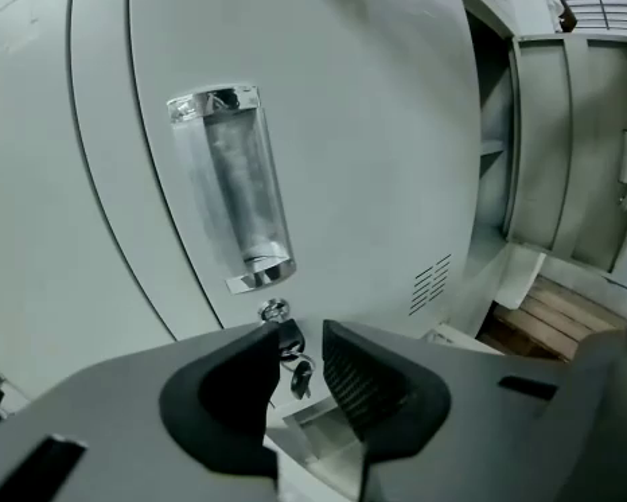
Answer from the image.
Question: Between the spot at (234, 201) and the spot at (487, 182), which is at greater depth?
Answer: the spot at (487, 182)

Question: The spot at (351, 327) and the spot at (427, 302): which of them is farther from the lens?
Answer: the spot at (427, 302)

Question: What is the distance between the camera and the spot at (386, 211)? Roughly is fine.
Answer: approximately 15 cm

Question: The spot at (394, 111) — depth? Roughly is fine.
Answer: approximately 12 cm

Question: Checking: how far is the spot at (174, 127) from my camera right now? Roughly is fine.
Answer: approximately 7 cm

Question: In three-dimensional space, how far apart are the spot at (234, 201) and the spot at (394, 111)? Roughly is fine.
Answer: approximately 12 cm

